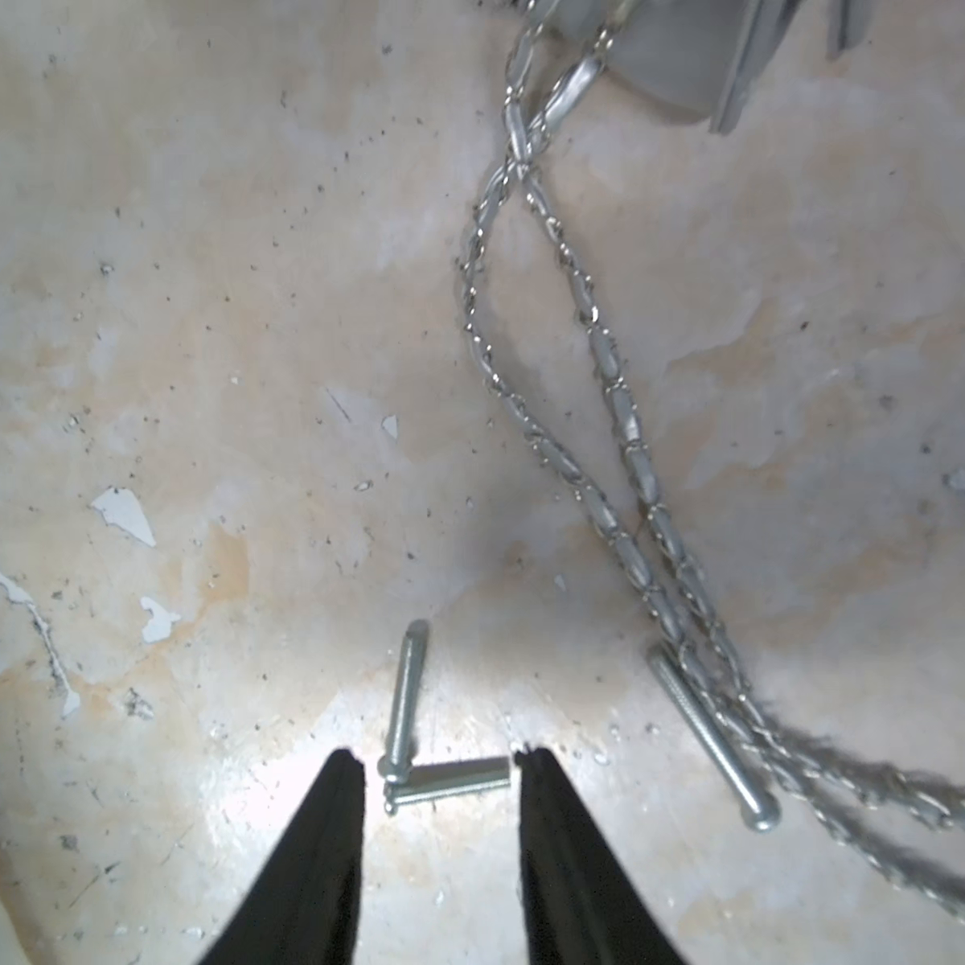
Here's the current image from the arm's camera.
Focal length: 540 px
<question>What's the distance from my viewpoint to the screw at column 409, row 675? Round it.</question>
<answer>Roughly 14 cm.</answer>
